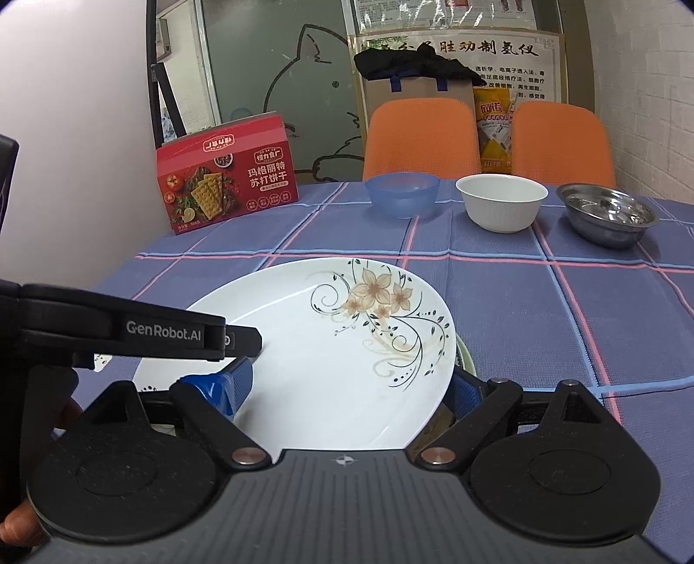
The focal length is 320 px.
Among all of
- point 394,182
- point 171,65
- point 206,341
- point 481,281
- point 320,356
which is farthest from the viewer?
point 171,65

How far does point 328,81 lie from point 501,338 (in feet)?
4.987

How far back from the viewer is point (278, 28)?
4.005 ft

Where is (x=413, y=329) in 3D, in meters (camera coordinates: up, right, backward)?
(-0.023, 0.033, -0.156)

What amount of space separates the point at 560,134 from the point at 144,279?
110.4 cm

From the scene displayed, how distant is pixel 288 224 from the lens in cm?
45.4

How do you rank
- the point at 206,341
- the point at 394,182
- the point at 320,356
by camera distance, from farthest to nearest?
the point at 394,182 > the point at 320,356 > the point at 206,341

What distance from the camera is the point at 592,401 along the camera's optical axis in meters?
0.068

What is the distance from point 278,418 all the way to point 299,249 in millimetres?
259

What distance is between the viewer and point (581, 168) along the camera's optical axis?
0.762m

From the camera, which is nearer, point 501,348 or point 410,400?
point 410,400

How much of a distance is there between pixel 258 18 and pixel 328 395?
1823 mm

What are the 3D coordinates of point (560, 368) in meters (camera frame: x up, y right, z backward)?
(-0.056, 0.142, -0.175)

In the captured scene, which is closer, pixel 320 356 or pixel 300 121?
pixel 320 356

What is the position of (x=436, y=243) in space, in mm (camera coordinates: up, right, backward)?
(43, 99, -344)

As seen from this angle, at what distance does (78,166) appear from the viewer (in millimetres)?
447

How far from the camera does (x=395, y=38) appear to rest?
3.633 feet

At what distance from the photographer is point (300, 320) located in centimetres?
18.9

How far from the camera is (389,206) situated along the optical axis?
40.1 centimetres

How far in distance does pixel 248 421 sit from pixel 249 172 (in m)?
0.450

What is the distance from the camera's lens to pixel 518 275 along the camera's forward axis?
27.2cm

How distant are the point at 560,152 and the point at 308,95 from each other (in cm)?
117.5

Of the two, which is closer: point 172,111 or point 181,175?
point 181,175
